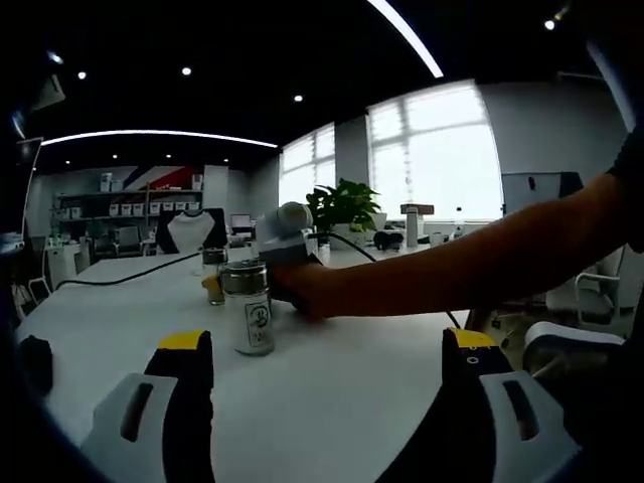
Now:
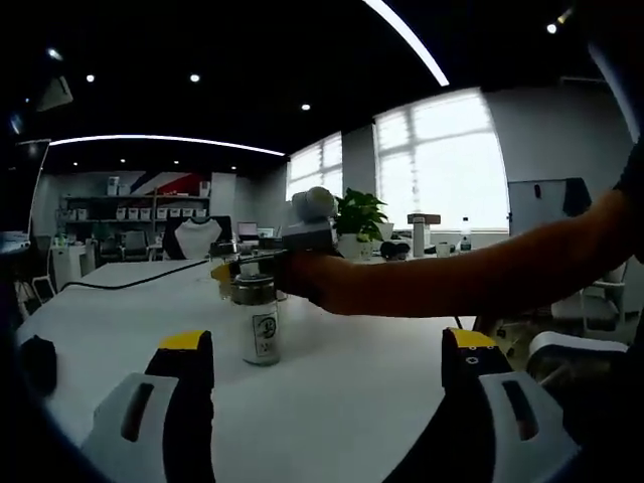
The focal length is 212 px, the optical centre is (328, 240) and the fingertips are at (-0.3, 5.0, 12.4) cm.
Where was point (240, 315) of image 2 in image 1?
[233, 304]
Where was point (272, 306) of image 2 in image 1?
[264, 294]
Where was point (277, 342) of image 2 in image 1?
[270, 331]
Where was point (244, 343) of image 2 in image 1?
[237, 333]
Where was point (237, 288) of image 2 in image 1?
[229, 276]
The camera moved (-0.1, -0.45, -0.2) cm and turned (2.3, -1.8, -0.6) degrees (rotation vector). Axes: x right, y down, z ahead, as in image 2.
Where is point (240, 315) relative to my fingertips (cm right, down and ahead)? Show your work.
Same point in image 1: (233, 304)
Lens distortion: too large to triangulate
Depth ≈ 16.9 cm
Right of the camera ≈ -7.8 cm
Down from the camera ≈ 6.7 cm
From the fingertips = (right, down, depth) - fingertips = (-7.8, 6.7, 16.9) - (-0.3, 5.0, 12.4) = (-7.5, 1.7, 4.5) cm
Between the fingers? no
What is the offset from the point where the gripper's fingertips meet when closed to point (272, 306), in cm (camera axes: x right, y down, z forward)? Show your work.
Same point in image 1: (264, 294)
Lens distortion: small
Corrected for the turn = (264, 294) rotated by (-2.3, 1.8, 0.6) degrees = (270, 302)
Shift in y = 302 - 306 = -4 px, too small to triangulate
Depth ≈ 18.0 cm
Right of the camera ≈ -5.1 cm
Down from the camera ≈ 6.0 cm
From the fingertips = (right, down, depth) - fingertips = (-5.1, 6.0, 18.0) - (-0.3, 5.0, 12.4) = (-4.8, 1.0, 5.6) cm
Between the fingers? no
